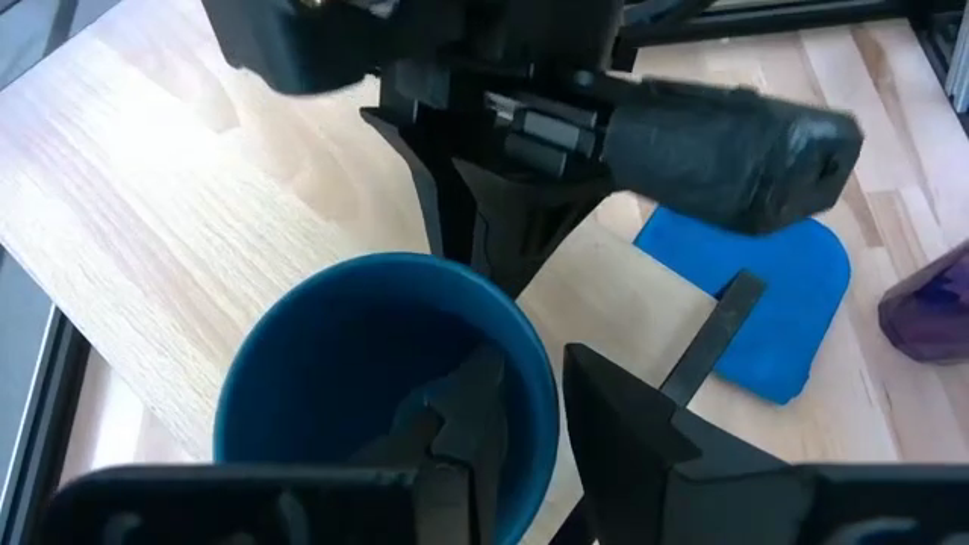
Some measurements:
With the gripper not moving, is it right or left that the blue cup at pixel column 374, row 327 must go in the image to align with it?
right
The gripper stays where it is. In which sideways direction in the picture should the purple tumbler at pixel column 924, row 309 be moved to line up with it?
left
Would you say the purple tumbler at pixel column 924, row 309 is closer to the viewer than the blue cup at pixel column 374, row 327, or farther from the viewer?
farther
